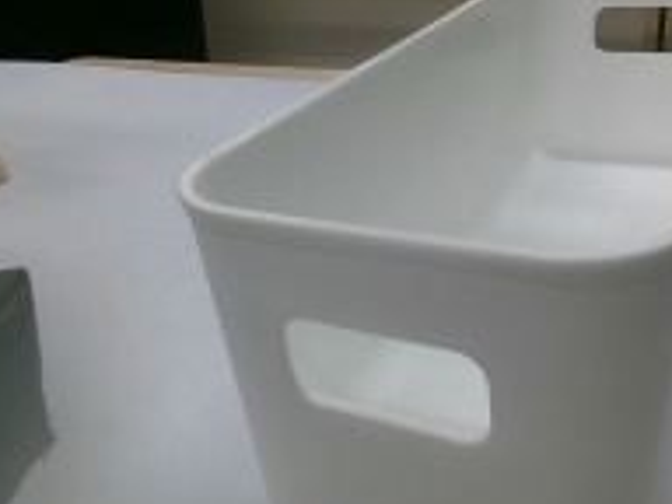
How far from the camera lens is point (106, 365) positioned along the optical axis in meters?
0.267

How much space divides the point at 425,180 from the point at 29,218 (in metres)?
0.228

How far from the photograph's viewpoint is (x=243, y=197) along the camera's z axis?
0.170 metres

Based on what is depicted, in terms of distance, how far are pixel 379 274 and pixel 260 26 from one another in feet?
5.850

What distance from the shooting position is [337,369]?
9.84 inches

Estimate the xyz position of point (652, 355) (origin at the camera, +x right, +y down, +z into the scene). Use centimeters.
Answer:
(5.1, 1.6, 12.1)

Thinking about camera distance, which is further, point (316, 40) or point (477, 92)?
point (316, 40)

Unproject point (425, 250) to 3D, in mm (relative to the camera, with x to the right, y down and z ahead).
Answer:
(14, 0, 120)

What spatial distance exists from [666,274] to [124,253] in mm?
270

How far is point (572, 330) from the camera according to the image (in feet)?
0.386

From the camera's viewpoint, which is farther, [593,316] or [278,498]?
[278,498]

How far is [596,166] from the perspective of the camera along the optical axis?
367 millimetres

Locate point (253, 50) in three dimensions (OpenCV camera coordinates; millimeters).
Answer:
(-201, -494, 1859)

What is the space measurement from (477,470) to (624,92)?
10.38 inches

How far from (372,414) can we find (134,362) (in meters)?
0.142

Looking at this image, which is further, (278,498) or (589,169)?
(589,169)

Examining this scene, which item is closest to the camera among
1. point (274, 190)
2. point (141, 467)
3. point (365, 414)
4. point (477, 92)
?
point (365, 414)

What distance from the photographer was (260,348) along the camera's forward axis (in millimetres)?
153

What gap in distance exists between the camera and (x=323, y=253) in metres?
0.131

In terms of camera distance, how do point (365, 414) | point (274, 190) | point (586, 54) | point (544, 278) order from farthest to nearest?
1. point (586, 54)
2. point (274, 190)
3. point (365, 414)
4. point (544, 278)

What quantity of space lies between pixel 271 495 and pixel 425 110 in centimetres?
13.5

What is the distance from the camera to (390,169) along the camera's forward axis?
9.23 inches

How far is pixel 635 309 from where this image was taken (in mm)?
115
